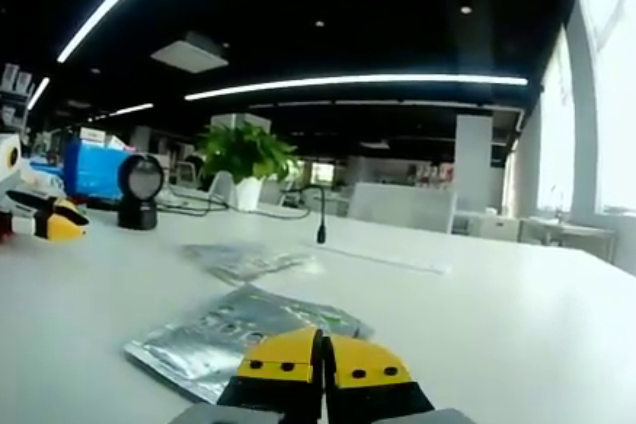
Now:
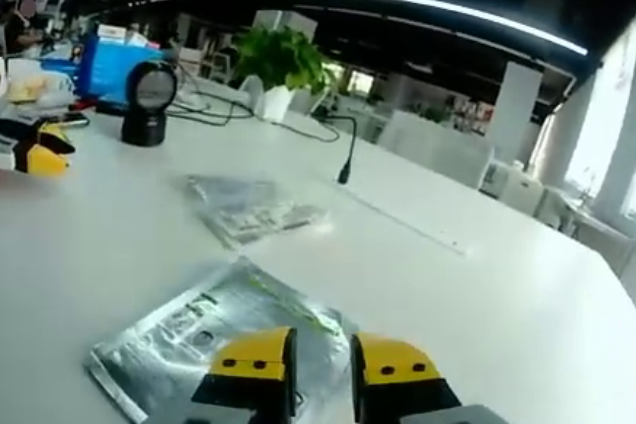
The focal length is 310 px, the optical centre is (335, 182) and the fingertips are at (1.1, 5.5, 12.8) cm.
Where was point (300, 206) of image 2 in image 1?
[288, 255]
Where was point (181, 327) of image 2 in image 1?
[207, 324]
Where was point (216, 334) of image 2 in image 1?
[241, 327]
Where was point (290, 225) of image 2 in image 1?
[283, 266]
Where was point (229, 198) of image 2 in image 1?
[225, 255]
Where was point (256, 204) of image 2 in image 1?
[250, 256]
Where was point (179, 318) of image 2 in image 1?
[204, 320]
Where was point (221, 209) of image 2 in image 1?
[220, 260]
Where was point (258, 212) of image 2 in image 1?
[253, 260]
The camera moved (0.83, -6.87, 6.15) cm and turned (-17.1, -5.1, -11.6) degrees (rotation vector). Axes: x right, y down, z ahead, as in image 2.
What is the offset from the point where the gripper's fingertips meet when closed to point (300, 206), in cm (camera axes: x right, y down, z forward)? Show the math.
Same point in image 1: (288, 255)
Lens distortion: small
With the camera's turn undone = (288, 255) rotated by (17.1, 5.1, 11.6) degrees = (313, 154)
Parallax in y = 154 − 206 = -52 px
Pixels from centre = 154 − 182 = -28 px
Depth = (focal length × move down − pixels from centre × move ahead) / parallax = (310 × (-6.87) − (-28) × 6.15) / (-52) = (-2129.7 − (-172.2)) / (-52) = -1957.5 / (-52) = 37.6 cm
Right of the camera = (x − centre x) × depth / focal length = (300 − 335) × 37.6 / 310 = -4.2 cm
Down from the camera = (y − centre y) × depth / focal length = (206 − 182) × 37.6 / 310 = 2.9 cm
Offset = (right, down, depth) − fingertips = (-4.2, 2.9, 37.6) − (1.1, 5.5, 12.8) = (-5.3, -2.6, 24.8) cm
Between the fingers? no
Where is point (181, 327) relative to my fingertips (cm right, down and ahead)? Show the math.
Same point in image 1: (207, 324)
Lens distortion: noticeable, but triangulation still works here
With the camera's turn undone = (207, 324) rotated by (17.1, 5.1, 11.6) degrees = (232, 198)
Parallax in y = 198 − 327 = -129 px
Pixels from centre = 198 − 182 = 16 px
Depth = (focal length × move down − pixels from centre × move ahead) / parallax = (310 × (-6.87) − 16 × 6.15) / (-129) = (-2129.7 − 98.4) / (-129) = -2228.1 / (-129) = 17.3 cm
Right of the camera ≈ -10.4 cm
Down from the camera ≈ 9.7 cm
Offset = (right, down, depth) − fingertips = (-10.4, 9.7, 17.3) − (1.1, 5.5, 12.8) = (-11.5, 4.2, 4.5) cm
Between the fingers? no
